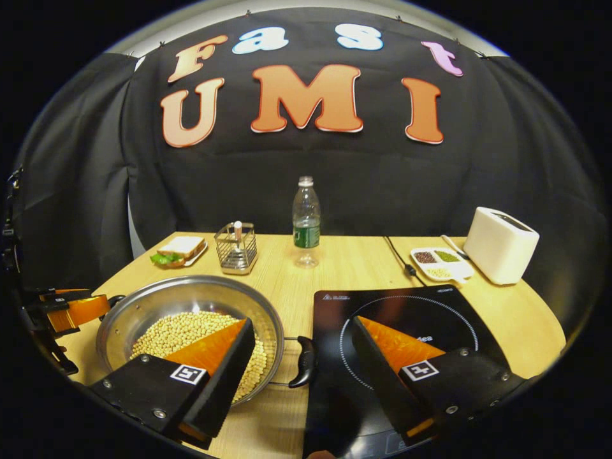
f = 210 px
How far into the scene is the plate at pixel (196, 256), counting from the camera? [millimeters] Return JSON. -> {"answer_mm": 505}
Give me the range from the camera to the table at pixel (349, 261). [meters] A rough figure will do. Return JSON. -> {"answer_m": 0.51}
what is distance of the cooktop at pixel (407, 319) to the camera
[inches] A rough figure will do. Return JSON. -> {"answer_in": 10}
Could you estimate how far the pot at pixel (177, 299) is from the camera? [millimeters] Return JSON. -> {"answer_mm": 289}
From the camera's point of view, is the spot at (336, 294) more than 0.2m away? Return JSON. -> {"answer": true}
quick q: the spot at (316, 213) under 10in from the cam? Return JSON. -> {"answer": false}
